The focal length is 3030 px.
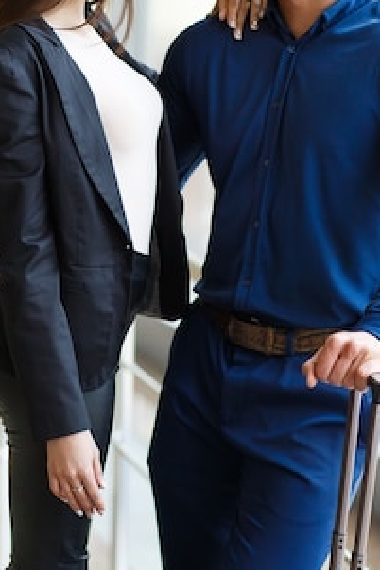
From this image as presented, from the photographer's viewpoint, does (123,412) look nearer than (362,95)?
No

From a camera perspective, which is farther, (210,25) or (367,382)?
(210,25)

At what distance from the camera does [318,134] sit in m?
4.07

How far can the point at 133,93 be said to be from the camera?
13.6 ft

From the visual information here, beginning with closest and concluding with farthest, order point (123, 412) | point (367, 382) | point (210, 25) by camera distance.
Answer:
point (367, 382) → point (210, 25) → point (123, 412)

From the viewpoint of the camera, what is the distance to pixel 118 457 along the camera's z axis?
711 cm

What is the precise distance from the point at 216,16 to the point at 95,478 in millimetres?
720

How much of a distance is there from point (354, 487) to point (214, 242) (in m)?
0.47

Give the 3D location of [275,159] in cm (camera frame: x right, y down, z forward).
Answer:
(12, -17, 414)

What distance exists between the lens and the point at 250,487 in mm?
4145

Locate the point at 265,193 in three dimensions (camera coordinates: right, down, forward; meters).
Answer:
(0.10, -0.13, 4.14)

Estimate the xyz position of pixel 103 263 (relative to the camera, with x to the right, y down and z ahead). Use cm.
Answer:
(-12, -3, 411)

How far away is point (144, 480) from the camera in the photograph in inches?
332

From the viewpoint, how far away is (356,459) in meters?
4.15

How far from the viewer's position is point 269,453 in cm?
409

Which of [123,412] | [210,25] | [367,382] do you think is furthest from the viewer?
[123,412]

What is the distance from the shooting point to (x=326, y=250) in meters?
4.07

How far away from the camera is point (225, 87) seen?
13.9 ft

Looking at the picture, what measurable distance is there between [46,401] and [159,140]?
17.6 inches

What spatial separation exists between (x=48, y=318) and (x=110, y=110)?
11.9 inches

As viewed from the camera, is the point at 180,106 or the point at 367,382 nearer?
the point at 367,382

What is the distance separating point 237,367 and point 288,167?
0.94 feet

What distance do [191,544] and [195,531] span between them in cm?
2
